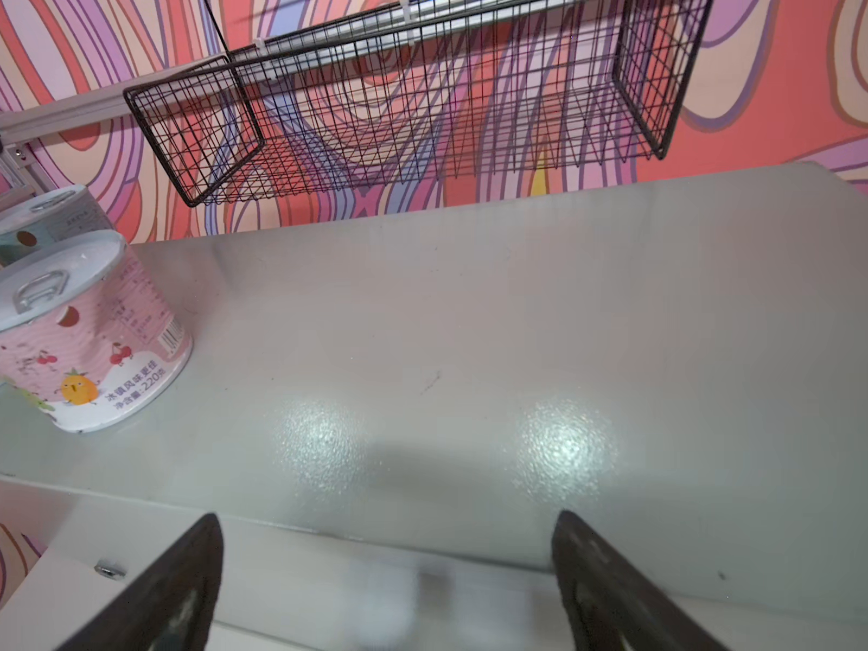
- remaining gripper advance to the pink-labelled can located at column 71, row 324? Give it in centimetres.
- ~7.6 cm
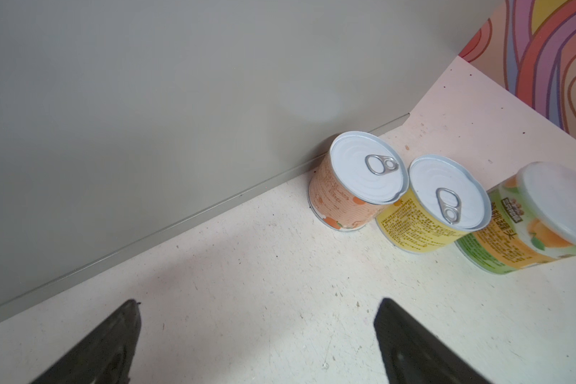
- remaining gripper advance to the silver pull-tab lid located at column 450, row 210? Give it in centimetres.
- ~11.3 cm
